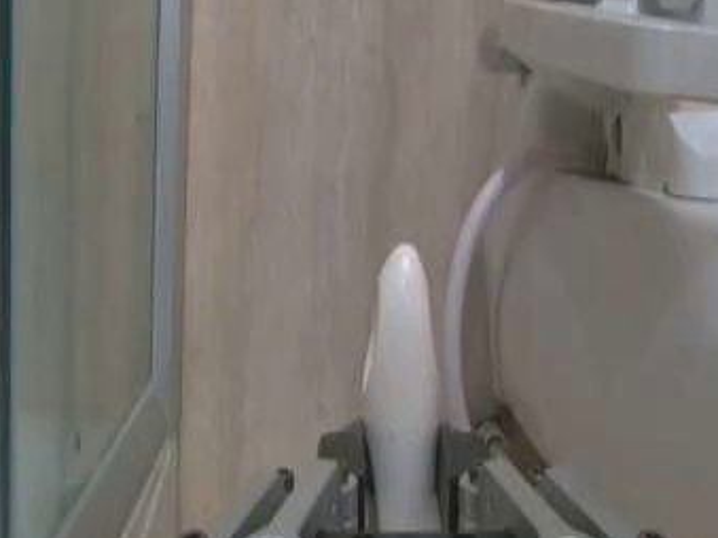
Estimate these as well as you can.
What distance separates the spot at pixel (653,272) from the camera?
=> Approximately 42 centimetres
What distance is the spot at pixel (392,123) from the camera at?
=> Approximately 77 centimetres
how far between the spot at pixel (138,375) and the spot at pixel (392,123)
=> Approximately 35 centimetres
